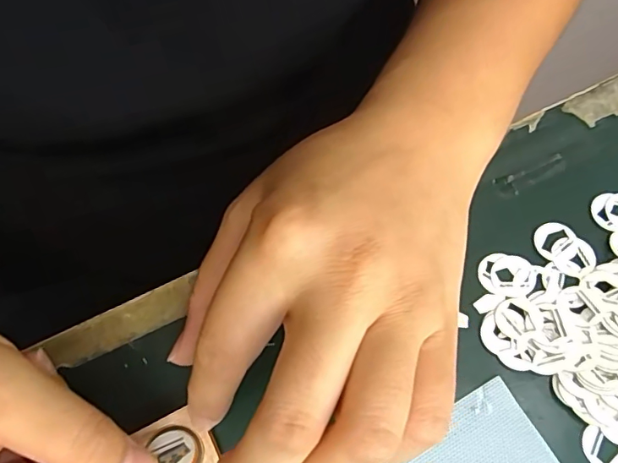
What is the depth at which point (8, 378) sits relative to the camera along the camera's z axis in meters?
0.14

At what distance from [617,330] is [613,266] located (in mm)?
28

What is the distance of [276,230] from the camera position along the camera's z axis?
5.24 inches

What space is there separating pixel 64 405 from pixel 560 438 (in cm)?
17.3

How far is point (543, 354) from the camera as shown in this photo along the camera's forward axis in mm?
185

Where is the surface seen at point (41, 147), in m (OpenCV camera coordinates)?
(-0.128, -0.039, 0.245)

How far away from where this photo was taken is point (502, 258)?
0.671ft

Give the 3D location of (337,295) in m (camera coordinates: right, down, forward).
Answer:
(0.008, 0.017, 0.128)

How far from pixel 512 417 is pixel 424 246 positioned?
0.283 feet

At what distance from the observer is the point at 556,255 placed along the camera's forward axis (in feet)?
0.67

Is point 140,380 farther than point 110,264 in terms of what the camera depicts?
No

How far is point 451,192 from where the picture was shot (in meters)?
0.17

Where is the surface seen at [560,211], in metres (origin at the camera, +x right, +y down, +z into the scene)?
(0.111, -0.008, 0.211)

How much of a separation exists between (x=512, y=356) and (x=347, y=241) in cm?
10.1

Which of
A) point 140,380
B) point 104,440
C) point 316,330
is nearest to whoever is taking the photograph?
point 316,330

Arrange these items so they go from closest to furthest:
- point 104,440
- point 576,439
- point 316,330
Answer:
point 316,330
point 104,440
point 576,439

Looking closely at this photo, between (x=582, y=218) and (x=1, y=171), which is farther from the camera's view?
(x=1, y=171)

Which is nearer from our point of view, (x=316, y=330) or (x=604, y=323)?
(x=316, y=330)

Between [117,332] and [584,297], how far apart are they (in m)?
0.19

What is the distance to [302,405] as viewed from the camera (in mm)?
119

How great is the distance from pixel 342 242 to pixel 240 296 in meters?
0.03

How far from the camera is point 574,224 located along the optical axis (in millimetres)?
208

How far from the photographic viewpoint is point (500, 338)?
19.1cm
